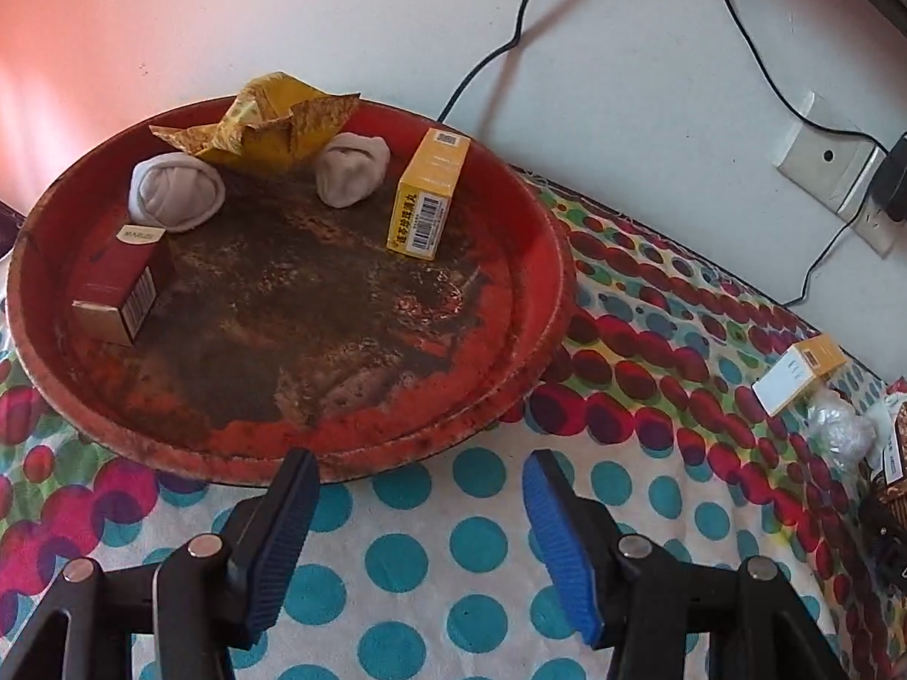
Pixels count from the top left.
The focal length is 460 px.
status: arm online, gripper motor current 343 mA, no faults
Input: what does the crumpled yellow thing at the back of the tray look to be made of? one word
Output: Paper
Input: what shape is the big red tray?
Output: The big red tray is round.
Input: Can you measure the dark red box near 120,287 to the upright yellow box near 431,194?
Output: 16.8 centimeters
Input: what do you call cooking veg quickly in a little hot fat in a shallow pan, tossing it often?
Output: sautéing
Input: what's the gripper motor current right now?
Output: 343 mA
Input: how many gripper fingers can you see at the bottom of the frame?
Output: two fingers
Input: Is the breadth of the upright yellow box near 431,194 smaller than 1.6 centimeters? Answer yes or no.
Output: no
